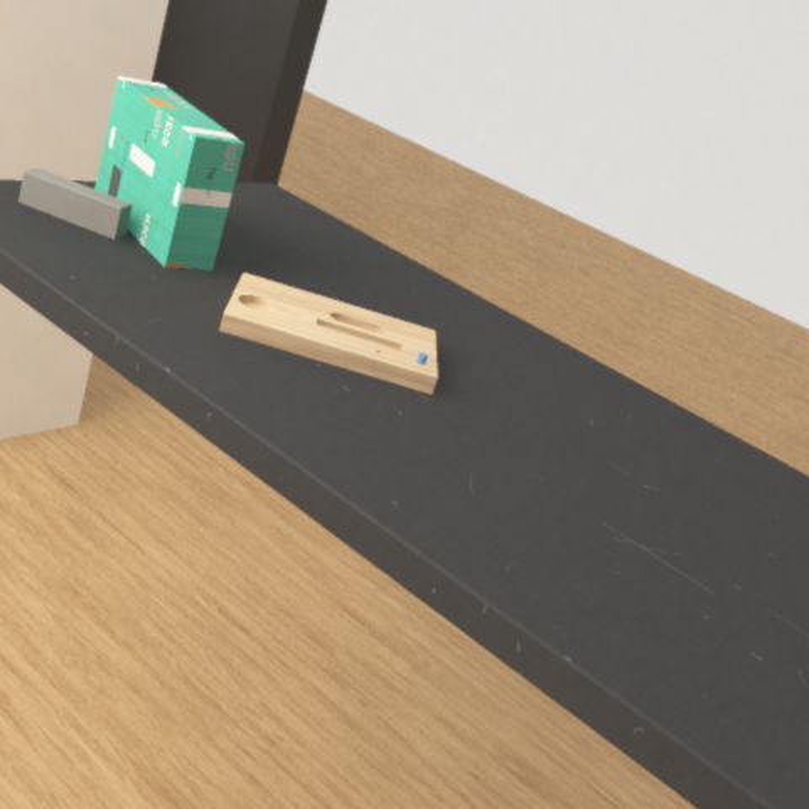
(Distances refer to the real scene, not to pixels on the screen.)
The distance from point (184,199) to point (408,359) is 25.1 cm.
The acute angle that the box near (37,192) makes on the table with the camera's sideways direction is 13°.
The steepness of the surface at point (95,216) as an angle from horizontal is 90°.
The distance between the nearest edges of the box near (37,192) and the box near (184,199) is 0.7 cm.
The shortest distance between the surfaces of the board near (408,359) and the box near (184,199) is 3.8 cm.
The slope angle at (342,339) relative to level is 4°.
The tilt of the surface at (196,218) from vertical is 0°.
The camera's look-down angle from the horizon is 23°.
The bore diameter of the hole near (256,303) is 3.4 cm.
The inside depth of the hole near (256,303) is 0.8 cm.
